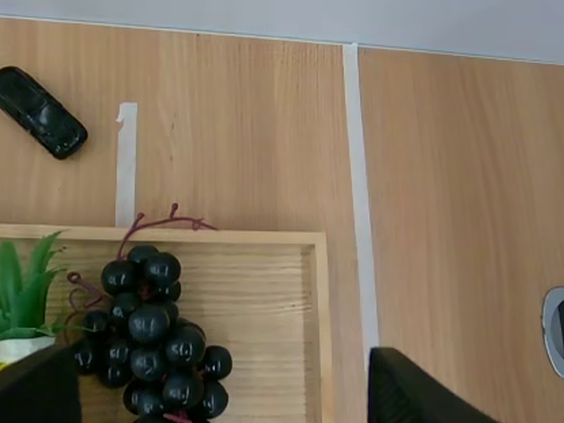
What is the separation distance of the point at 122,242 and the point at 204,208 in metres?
0.062

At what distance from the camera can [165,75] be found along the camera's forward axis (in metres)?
0.375

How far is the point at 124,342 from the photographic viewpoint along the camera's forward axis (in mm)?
284

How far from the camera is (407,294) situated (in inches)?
14.68

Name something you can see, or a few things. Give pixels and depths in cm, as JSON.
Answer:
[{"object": "wooden tray", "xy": [265, 287], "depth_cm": 34.6}, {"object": "pineapple", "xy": [7, 301], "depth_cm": 26.9}, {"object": "grapes", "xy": [148, 362], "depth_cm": 27.2}]

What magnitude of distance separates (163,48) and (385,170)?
18.3 cm

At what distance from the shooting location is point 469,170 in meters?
0.405

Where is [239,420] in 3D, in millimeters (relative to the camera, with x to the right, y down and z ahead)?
(-26, 130, 323)

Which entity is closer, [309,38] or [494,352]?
[494,352]

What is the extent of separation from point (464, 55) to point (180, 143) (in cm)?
24.3

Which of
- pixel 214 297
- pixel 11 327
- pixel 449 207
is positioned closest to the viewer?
pixel 11 327

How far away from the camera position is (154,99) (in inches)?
14.54

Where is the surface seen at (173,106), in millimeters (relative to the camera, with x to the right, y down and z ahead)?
(-76, -73, 371)

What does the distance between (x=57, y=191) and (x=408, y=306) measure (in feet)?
0.821

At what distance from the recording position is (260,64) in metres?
0.392

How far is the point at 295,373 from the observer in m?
0.336

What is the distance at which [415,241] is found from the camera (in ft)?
1.258

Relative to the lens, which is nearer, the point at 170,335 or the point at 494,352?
the point at 170,335
